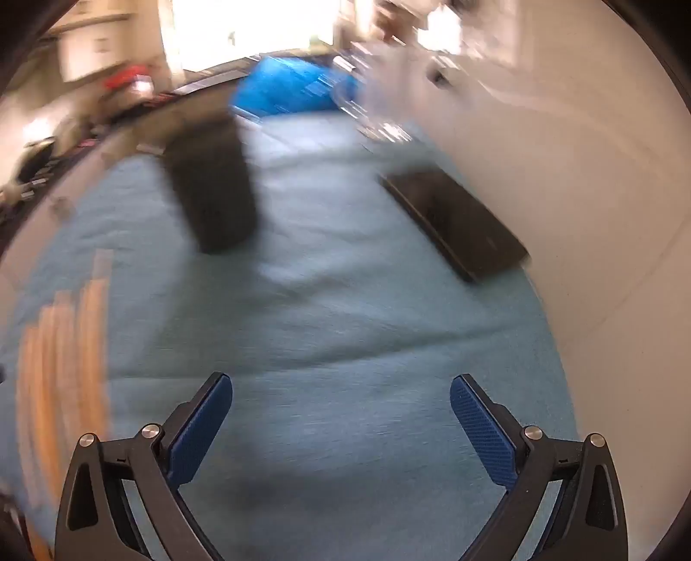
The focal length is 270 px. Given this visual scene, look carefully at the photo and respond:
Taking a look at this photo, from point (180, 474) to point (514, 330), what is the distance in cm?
20.3

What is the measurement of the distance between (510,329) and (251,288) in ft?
0.628

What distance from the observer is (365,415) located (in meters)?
0.135

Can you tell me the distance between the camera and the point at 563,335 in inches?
9.63

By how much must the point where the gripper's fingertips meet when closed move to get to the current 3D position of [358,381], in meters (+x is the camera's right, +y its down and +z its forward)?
(0.009, 0.011, 0.018)

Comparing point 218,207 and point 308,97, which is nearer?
point 218,207

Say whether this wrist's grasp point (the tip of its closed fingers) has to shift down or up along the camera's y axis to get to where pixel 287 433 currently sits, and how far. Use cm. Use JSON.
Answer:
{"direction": "down", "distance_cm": 3.7}

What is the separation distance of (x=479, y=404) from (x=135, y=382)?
0.211m

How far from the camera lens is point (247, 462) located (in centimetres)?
11.9

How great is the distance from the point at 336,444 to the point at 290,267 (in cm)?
13.2

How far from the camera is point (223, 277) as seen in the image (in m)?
0.198

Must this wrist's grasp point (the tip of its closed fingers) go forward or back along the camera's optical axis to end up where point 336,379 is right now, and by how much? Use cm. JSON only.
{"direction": "forward", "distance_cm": 1.9}

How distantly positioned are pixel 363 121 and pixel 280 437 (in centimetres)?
41.1

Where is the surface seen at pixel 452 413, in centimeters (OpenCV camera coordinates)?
(6.4, 6.5, 13.1)

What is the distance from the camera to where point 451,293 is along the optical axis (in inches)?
7.10

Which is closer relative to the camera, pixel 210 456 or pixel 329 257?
pixel 210 456

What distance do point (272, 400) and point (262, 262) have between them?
0.111 m

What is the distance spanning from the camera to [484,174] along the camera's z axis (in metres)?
0.391

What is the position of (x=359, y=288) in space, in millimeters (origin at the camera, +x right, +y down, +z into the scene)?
(14, -7, 187)

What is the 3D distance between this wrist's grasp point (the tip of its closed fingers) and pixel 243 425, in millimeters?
67

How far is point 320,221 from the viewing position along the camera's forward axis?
0.763ft

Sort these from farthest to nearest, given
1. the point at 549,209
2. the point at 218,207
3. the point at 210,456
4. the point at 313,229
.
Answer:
the point at 549,209
the point at 313,229
the point at 218,207
the point at 210,456

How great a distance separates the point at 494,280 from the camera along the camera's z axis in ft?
0.611

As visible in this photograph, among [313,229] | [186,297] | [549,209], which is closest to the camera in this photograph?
[186,297]

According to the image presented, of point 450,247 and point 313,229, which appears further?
point 313,229

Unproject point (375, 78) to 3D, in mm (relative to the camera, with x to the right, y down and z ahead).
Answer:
(47, -301, 267)

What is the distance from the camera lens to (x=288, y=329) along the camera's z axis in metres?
0.169
